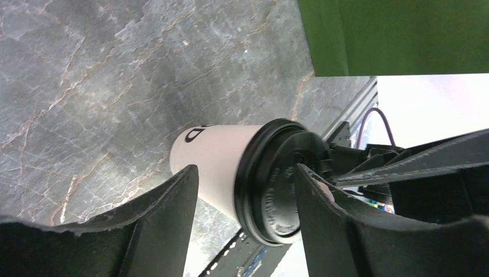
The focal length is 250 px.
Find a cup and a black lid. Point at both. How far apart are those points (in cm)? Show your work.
Cup: at (245, 156), depth ≈ 15.2 cm
Black lid: at (284, 145), depth ≈ 15.2 cm
Offset in the image plane ≈ 2.5 cm
Depth offset = 15.2 - 15.2 = 0.0 cm
Distance = √(offset in the image plane² + depth offset²) = √(2.5² + 0.0²) = 2.5 cm
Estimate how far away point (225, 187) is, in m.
0.157
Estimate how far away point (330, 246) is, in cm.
8.6
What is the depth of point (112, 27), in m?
0.181
